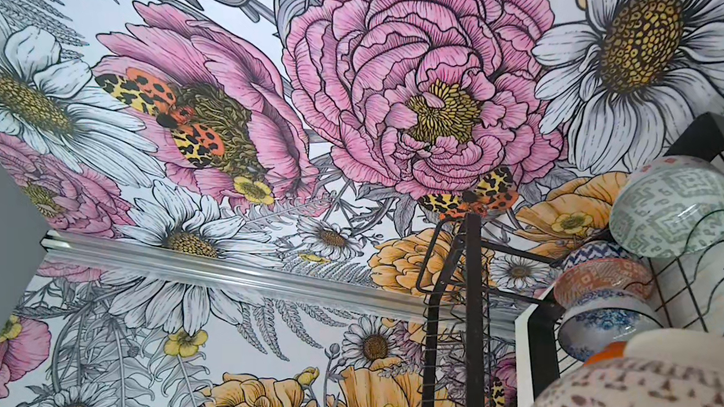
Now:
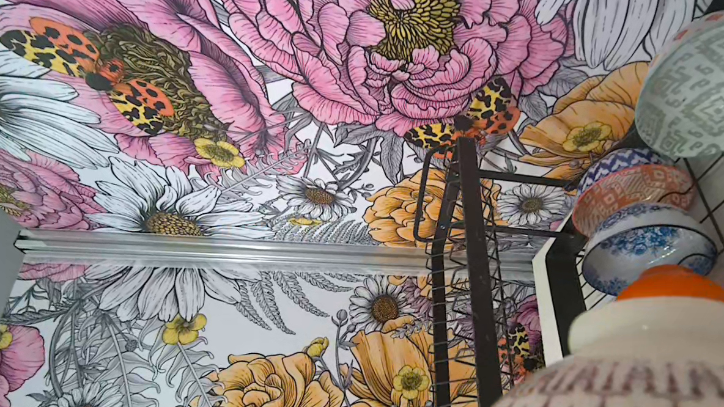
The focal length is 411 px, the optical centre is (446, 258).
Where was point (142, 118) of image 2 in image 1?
[194, 153]
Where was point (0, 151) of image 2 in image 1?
[57, 161]
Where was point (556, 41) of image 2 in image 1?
[553, 147]
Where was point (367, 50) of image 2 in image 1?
[400, 131]
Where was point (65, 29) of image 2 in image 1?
[154, 79]
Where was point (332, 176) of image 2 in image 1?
[348, 223]
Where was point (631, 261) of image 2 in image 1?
[599, 334]
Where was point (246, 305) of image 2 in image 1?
[247, 328]
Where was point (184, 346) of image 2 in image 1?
[183, 359]
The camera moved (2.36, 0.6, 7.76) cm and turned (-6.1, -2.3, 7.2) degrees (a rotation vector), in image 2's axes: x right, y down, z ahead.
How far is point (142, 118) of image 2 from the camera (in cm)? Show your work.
Same point in image 1: (194, 153)
Lens distortion: small, but non-square pixels can throw off triangulation
Estimated depth ≈ 51.8 cm
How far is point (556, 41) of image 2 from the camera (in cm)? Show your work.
Same point in image 1: (553, 147)
Lens distortion: small, but non-square pixels can throw off triangulation
Estimated depth ≈ 44.3 cm
